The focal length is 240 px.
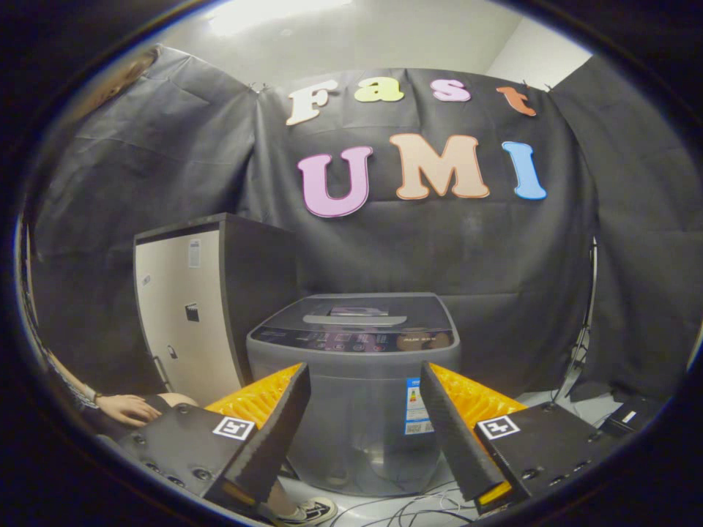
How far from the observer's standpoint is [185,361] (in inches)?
15.33

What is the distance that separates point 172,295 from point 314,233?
1.899 feet

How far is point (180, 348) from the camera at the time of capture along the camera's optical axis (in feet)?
1.278

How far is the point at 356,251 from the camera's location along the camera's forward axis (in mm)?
828

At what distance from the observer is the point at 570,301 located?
0.642m

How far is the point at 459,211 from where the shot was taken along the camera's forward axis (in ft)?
2.367

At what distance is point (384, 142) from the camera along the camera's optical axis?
76.8 centimetres

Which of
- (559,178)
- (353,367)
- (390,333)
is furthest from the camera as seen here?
(559,178)

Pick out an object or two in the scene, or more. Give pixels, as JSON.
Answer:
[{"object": "shoe", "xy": [309, 509]}]

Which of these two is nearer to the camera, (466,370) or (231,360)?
(231,360)

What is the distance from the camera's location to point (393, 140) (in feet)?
2.416

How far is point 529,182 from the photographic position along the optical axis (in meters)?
0.668

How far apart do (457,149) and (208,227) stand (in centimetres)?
80.1

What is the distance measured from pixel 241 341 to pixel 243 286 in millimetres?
114

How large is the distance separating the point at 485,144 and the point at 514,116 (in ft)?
1.002

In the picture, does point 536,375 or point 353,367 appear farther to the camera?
point 536,375

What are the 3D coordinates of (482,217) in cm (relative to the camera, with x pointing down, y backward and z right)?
(-18.5, -70.7, 43.6)

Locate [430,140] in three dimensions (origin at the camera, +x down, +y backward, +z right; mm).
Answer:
(-519, -731, 273)
